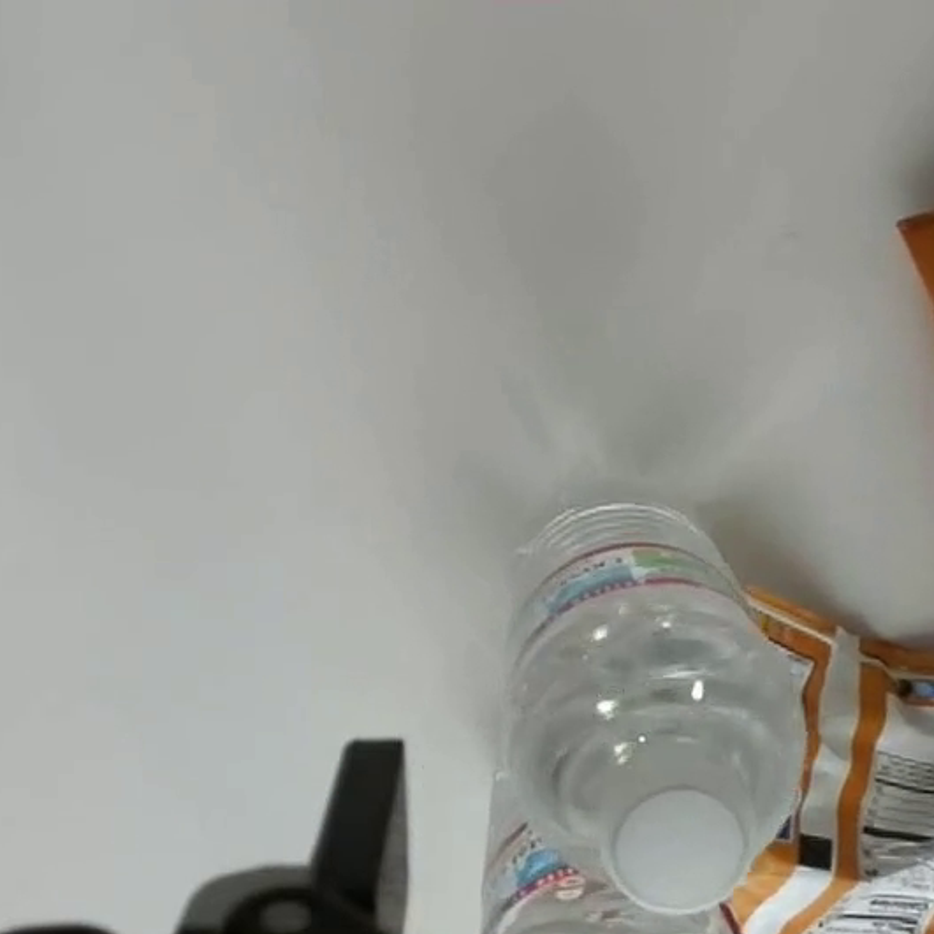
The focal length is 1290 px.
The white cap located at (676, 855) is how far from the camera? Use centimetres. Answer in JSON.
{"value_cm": 23.0}
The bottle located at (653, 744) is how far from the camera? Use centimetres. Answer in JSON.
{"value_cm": 23.5}
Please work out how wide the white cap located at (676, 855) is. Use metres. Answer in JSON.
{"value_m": 0.023}
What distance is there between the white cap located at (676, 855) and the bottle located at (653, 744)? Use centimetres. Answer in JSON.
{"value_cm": 2.0}
